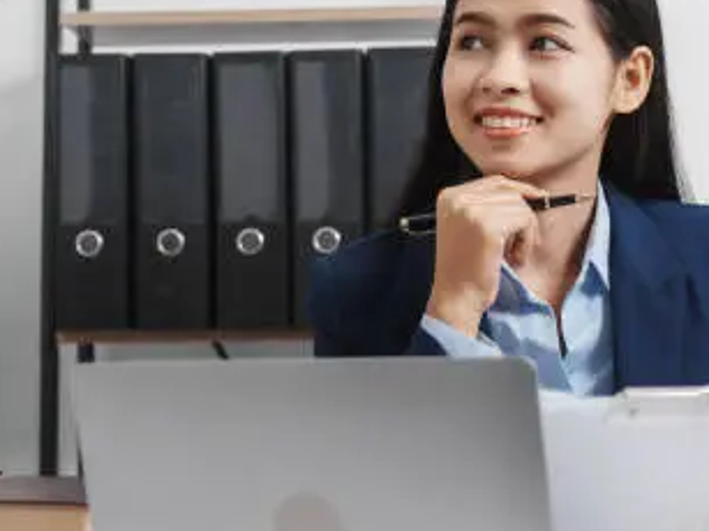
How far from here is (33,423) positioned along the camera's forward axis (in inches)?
104

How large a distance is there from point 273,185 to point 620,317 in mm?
988

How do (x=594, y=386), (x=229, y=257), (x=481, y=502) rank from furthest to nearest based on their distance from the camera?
(x=229, y=257) > (x=594, y=386) > (x=481, y=502)

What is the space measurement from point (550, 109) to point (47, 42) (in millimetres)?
1453

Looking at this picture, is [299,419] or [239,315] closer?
[299,419]

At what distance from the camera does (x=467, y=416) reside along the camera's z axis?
790 mm

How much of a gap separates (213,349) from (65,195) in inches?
18.3

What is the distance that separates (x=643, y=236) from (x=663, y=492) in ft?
1.74

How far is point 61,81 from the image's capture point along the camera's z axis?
2.29 metres

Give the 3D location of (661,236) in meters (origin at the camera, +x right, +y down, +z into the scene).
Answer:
(0.27, -0.03, 1.42)

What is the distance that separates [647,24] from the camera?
1394 mm

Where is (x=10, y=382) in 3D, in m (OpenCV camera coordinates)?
(-0.57, 0.19, 2.65)

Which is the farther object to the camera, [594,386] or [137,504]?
[594,386]

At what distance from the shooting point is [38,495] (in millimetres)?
1153

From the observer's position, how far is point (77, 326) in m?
2.28

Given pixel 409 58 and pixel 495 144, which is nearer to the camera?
pixel 495 144

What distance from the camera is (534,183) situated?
1329 millimetres

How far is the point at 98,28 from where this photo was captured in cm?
251

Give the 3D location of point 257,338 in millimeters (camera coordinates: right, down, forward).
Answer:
(-138, 104, 2299)

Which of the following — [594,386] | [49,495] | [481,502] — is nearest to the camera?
[481,502]

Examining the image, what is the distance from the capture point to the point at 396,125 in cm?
227

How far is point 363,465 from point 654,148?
2.42ft

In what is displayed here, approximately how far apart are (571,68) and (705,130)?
55.4 inches
